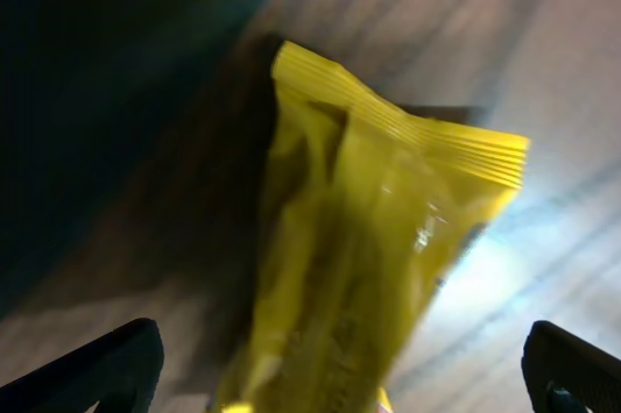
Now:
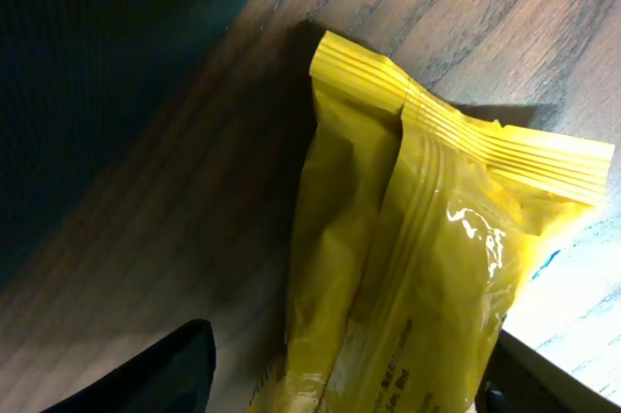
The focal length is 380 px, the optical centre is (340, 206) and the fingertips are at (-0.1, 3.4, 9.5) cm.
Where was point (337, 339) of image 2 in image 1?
[297, 302]
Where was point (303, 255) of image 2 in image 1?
[268, 229]
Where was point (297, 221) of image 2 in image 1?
[262, 202]
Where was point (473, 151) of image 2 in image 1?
[413, 143]
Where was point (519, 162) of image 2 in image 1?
[450, 151]
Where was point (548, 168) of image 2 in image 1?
[474, 156]
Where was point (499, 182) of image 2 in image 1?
[432, 167]
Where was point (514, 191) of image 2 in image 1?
[445, 174]
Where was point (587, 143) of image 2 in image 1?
[507, 136]
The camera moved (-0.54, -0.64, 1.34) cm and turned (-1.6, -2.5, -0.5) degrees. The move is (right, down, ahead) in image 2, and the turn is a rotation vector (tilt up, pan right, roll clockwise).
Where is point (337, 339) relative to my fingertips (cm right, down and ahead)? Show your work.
Match in image 1: (297, 302)
Lens distortion: small
With the camera's turn undone = (297, 302) rotated by (1.6, 2.5, 0.5) degrees = (313, 290)
Shift in y = 290 - 339 = -49 px
Pixels from centre = 290 - 206 = 84 px
Depth = (focal length · move down - pixels from centre · move ahead) / shift = (380 · (-0.64) - 84 · 1.34) / (-49) = (-243.2 - 112.56) / (-49) = -355.76 / (-49) = 7.3 cm
Right of the camera = (x - centre x) · depth / focal length = (337 - 340) · 7.3 / 380 = -0.1 cm
Down from the camera = (y - centre y) · depth / focal length = (339 - 206) · 7.3 / 380 = 2.6 cm
Offset = (right, down, depth) - fingertips = (-0.1, 2.6, 7.3) - (-0.1, 3.4, 9.5) = (0.0, -0.8, -2.2) cm
Is that point where the fingertips would close? maybe
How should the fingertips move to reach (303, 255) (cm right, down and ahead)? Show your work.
Match in image 1: (268, 229)
Lens distortion: small
With the camera's turn undone = (268, 229) rotated by (1.6, 2.5, 0.5) degrees = (285, 218)
Shift in y = 218 - 255 = -37 px
Pixels from centre = 218 - 206 = 12 px
Depth = (focal length · move down - pixels from centre · move ahead) / shift = (380 · (-0.64) - 12 · 1.34) / (-37) = (-243.2 - 16.08) / (-37) = -259.28 / (-37) = 7.0 cm
Right of the camera = (x - centre x) · depth / focal length = (303 - 340) · 7.0 / 380 = -0.7 cm
Down from the camera = (y - centre y) · depth / focal length = (255 - 206) · 7.0 / 380 = 0.9 cm
Offset = (right, down, depth) - fingertips = (-0.7, 0.9, 7.0) - (-0.1, 3.4, 9.5) = (-0.6, -2.5, -2.5) cm
Is that point where the fingertips would close? no
